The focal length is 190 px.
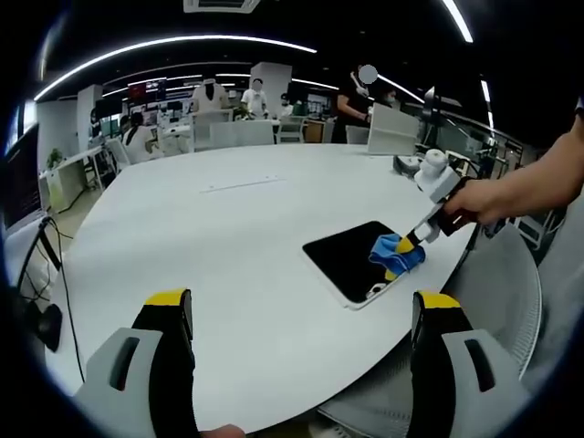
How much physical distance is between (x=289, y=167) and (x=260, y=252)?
580 millimetres

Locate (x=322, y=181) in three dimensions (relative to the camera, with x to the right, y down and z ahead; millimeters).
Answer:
(89, -136, 736)

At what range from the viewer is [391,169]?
1.010 meters

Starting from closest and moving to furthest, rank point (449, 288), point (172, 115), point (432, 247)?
point (449, 288) → point (432, 247) → point (172, 115)

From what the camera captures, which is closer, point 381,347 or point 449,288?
point 381,347

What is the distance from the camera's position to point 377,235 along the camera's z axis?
16.71 inches

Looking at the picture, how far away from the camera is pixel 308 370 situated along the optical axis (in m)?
0.179

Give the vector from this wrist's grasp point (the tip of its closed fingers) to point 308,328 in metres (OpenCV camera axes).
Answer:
(0.015, 0.103, 0.108)

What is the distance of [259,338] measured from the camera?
0.213 m

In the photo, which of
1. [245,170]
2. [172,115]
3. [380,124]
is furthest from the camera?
[172,115]

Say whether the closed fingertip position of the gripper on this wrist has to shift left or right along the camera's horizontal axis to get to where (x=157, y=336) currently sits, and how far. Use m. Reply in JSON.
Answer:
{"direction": "left", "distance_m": 0.059}

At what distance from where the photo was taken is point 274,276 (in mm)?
315

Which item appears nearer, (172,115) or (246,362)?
(246,362)

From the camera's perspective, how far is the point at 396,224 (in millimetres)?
482

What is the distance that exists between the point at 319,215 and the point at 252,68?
5.012 meters

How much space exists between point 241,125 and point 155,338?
1.316m

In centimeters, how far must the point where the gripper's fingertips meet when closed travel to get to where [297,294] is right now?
17.5

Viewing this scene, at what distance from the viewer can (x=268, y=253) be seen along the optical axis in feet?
1.198

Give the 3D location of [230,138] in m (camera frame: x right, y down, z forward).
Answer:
(-0.455, -0.513, 1.144)

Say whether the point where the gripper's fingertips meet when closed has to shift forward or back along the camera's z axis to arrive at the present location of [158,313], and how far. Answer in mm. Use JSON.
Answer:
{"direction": "back", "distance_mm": 57}

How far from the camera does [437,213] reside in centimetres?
25.7

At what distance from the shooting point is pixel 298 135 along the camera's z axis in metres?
3.448

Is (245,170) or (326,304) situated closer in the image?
(326,304)

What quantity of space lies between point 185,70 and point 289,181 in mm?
4834

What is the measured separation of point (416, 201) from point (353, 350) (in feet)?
2.069

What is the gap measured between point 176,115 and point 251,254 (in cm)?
450.6

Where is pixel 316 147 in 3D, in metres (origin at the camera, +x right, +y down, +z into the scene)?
(0.122, -0.506, 1.357)
